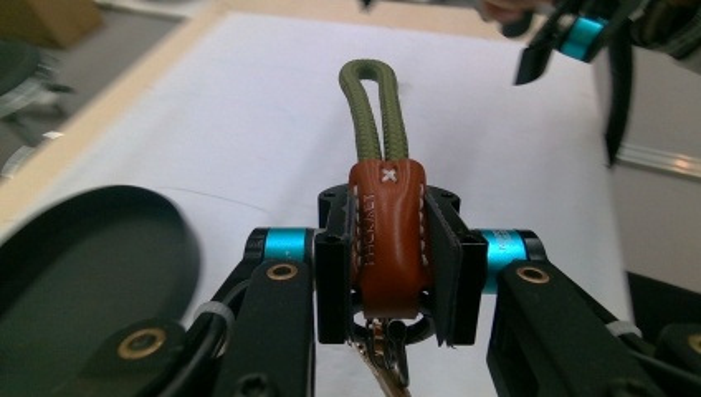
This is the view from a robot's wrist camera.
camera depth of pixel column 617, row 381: 4.5cm
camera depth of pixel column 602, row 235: 28.3cm
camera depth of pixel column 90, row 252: 29.6cm
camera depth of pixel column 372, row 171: 8.9cm
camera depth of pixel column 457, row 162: 33.6cm
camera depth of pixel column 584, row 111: 37.0cm
